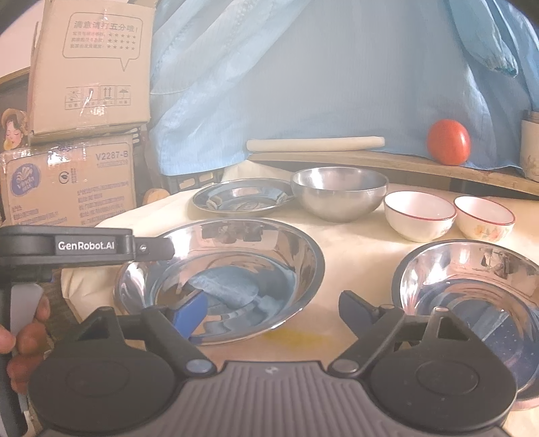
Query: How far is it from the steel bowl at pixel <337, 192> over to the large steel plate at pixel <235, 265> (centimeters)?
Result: 13.3 cm
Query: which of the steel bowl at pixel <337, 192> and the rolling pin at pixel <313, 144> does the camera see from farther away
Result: The rolling pin
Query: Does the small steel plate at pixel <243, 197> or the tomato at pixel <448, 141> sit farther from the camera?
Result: The small steel plate
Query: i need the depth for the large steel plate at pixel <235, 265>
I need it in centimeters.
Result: 20.0 cm
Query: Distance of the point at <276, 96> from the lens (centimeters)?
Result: 38.9 cm
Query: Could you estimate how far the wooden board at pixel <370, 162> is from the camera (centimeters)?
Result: 33.2 cm
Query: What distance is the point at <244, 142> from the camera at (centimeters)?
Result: 42.4 cm
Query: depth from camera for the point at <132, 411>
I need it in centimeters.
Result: 3.5 cm
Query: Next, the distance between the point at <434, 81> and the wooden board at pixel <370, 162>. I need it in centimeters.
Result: 17.5 cm
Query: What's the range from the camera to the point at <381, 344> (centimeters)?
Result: 6.4 cm
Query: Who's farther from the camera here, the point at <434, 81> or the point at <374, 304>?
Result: The point at <434, 81>
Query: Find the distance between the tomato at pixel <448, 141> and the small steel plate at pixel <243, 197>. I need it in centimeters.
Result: 32.0 cm
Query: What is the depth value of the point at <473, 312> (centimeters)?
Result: 12.8 cm
